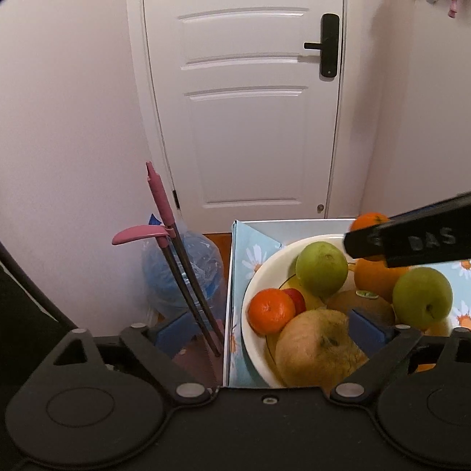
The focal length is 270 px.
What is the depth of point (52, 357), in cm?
6.4
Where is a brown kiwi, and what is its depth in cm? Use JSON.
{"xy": [365, 300], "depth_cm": 21.8}
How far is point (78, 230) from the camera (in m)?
0.606
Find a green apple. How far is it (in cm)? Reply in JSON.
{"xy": [421, 293], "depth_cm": 18.8}
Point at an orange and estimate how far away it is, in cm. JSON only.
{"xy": [270, 309], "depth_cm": 21.4}
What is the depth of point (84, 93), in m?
0.541
